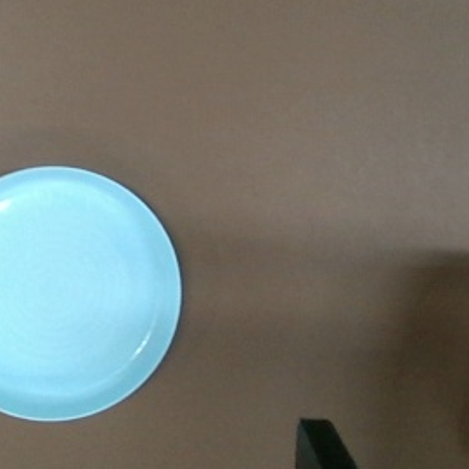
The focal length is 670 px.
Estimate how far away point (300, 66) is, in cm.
53.0
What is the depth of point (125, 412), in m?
0.516
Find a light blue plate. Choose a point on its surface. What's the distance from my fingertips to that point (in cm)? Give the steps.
Where the fingertips would meet: pixel (98, 456), depth ≈ 16.4 cm
Light blue plate: pixel (52, 274), depth ≈ 50.3 cm
Forward = object depth − fingertip depth = 50.3 − 16.4 = 33.9 cm
Right of the fingertips ≈ -5.5 cm
Down from the fingertips ≈ -0.9 cm
Total distance = √(forward² + right² + down²) = √(33.9² + (-5.5)² + (-0.9)²) = 34.4 cm
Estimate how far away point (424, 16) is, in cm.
54.3
